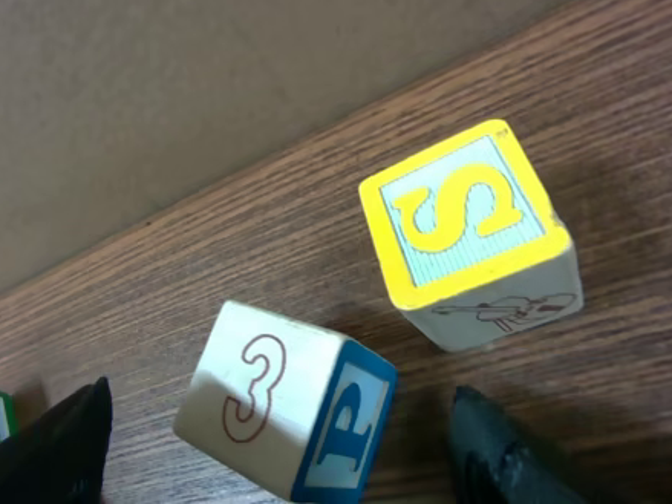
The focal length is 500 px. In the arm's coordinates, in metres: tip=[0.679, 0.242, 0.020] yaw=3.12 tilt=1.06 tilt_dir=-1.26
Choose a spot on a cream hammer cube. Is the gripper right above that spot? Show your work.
Cream hammer cube: pixel (287, 405)
Going straight down, the gripper lands at: (278, 409)
Gap right in the image ~ 0.006 m
Gap up in the image ~ -0.002 m
Image right, in the arm's axes = (cos(yaw), sin(yaw)) = (cos(3.12), sin(3.12)) = (-1.000, 0.022)
Image up, in the arm's axes = (-sin(yaw), cos(yaw)) = (-0.022, -1.000)
Move = gap right * image right + gap up * image up = 0.006 * (-1.000, 0.022) + (-0.002) * (-0.022, -1.000) = (-0.006, 0.002) m
Target = tip + move = (0.679, 0.242) + (-0.006, 0.002) = (0.673, 0.244) m
Length of the move = sqrt((-0.006)**2 + 0.002**2) = 0.006 m
Lined up (within 0.02 m)? 0.006 < 0.02, so yes
